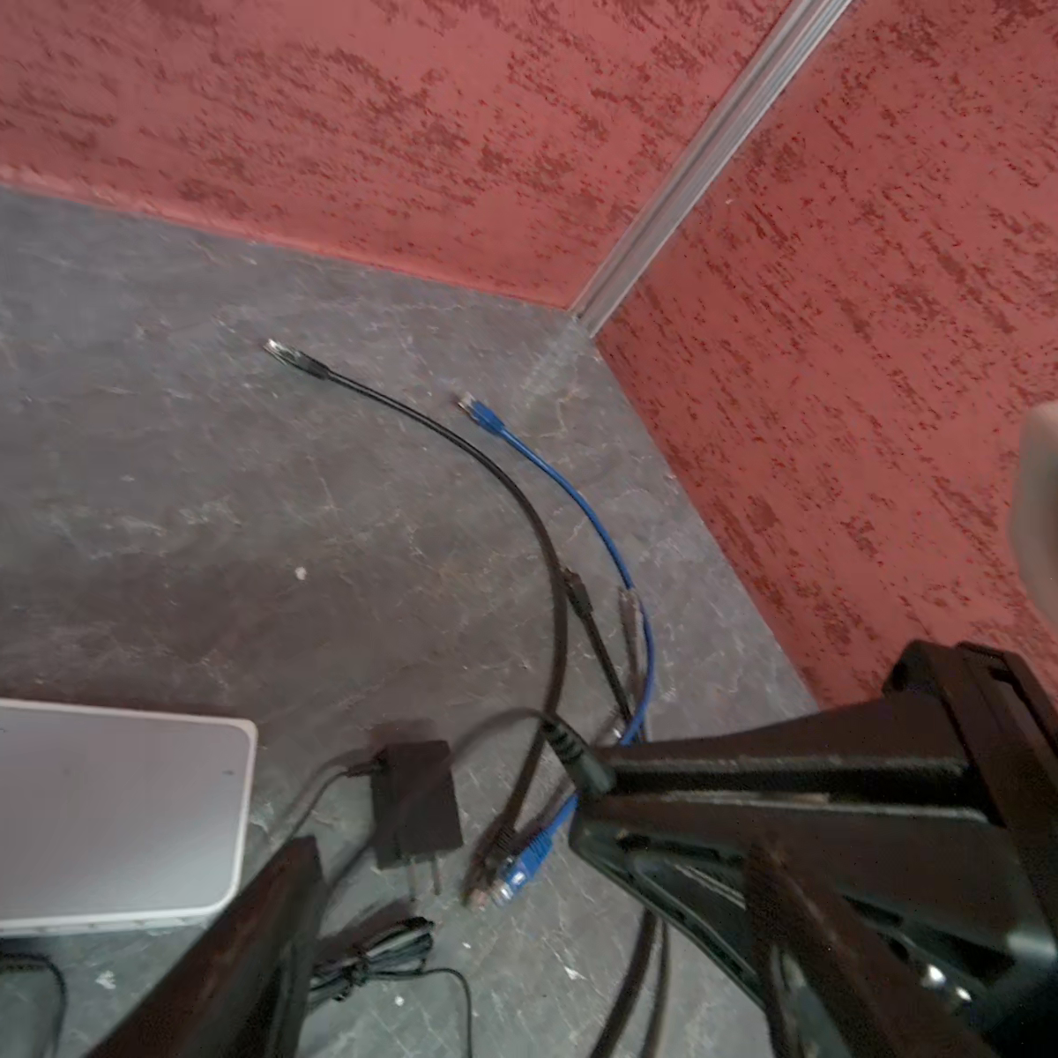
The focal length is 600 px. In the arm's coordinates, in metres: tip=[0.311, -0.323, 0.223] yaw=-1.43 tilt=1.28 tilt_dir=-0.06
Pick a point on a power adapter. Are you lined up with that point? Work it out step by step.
Power adapter: at (413, 777)
Going straight down, the gripper lands at: (213, 1023)
Gap right in the image ≈ 0.056 m
Gap up in the image ≈ 0.089 m
Image right, in the arm's axes = (cos(yaw), sin(yaw)) = (cos(-1.43), sin(-1.43)) = (0.140, -0.990)
Image up, in the arm's axes = (-sin(yaw), cos(yaw)) = (0.990, 0.140)
Move = gap right × image right + gap up × image up = 0.056 × (0.140, -0.990) + 0.089 × (0.990, 0.140) = (0.096, -0.043) m
Target = tip + move = (0.311, -0.323) + (0.096, -0.043) = (0.407, -0.366) m
Distance to move = √(0.096² + (-0.043)²) = 0.105 m
Lined up (within 0.02 m)? 0.105 ≥ 0.02, so no
